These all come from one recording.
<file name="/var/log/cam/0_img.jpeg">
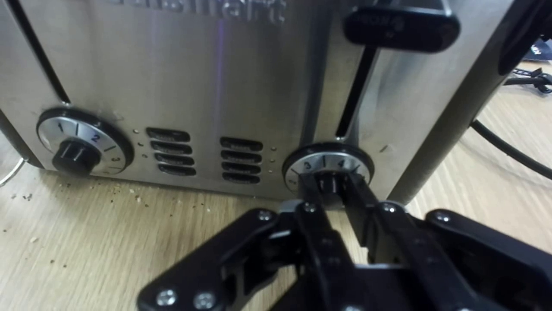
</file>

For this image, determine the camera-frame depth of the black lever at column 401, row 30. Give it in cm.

Seen from the camera, the black lever at column 401, row 30 lies at a depth of 8.8 cm.

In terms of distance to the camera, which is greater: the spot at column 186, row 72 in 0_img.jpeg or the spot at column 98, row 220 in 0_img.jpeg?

Checking the spot at column 186, row 72 in 0_img.jpeg against the spot at column 98, row 220 in 0_img.jpeg, the farther from the camera turns out to be the spot at column 98, row 220 in 0_img.jpeg.

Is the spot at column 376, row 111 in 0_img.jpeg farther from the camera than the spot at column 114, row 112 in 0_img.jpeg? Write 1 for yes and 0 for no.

0

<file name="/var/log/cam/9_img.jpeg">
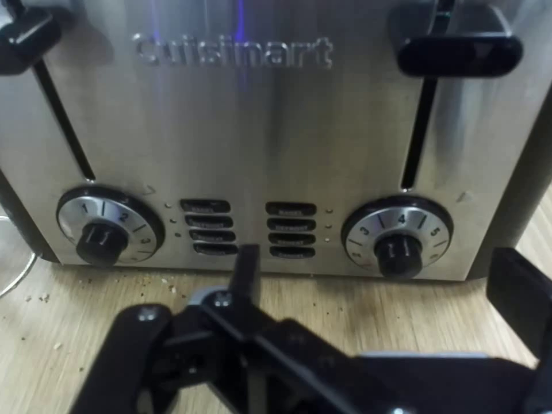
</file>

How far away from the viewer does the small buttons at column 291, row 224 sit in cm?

Relative to the camera, the small buttons at column 291, row 224 sit at a depth of 19.9 cm.

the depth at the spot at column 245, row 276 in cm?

The distance from the camera to the spot at column 245, row 276 is 13.0 cm.

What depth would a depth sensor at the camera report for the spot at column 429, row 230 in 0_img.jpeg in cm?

The spot at column 429, row 230 in 0_img.jpeg lies at roughly 11.9 cm from the camera.

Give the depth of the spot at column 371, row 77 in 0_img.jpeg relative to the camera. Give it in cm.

The depth of the spot at column 371, row 77 in 0_img.jpeg is 12.7 cm.

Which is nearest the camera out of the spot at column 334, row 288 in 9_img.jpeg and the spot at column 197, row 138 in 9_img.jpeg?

Between the spot at column 334, row 288 in 9_img.jpeg and the spot at column 197, row 138 in 9_img.jpeg, the one more in the foreground is the spot at column 197, row 138 in 9_img.jpeg.

